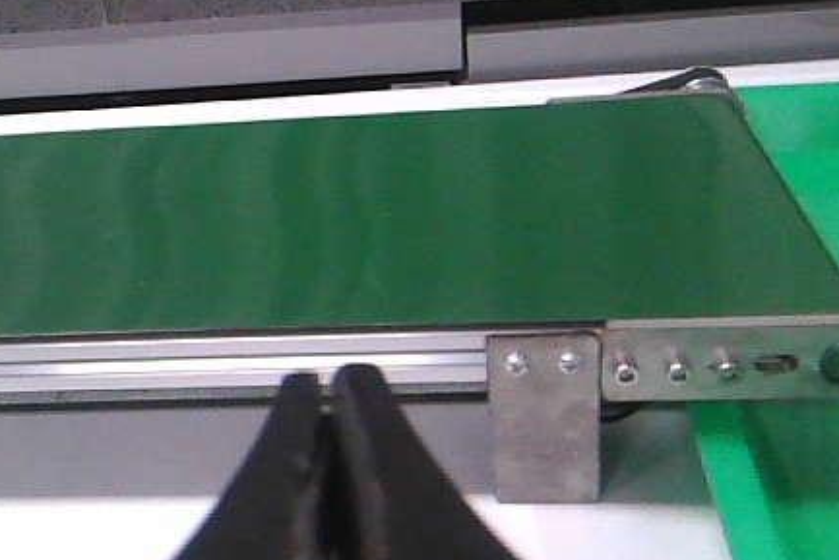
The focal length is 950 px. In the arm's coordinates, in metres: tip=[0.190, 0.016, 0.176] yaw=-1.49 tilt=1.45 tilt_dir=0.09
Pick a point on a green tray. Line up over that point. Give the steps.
Green tray: pixel (830, 493)
Spot straight below the gripper: below the image
Error right in the image ≈ 0.141 m
Error up in the image ≈ 0.136 m
Image right, in the arm's axes = (cos(yaw), sin(yaw)) = (cos(-1.49), sin(-1.49)) = (0.081, -0.997)
Image up, in the arm's axes = (-sin(yaw), cos(yaw)) = (0.997, 0.081)
Move = error right × image right + error up × image up = 0.141 × (0.081, -0.997) + 0.136 × (0.997, 0.081) = (0.147, -0.130) m
New position = tip + move = (0.190, 0.016) + (0.147, -0.130) = (0.337, -0.114) m
Length of the move = √(0.147² + (-0.130)²) = 0.196 m
Lined up to begin with (within 0.02 m)? 0.196 ≥ 0.02, so no
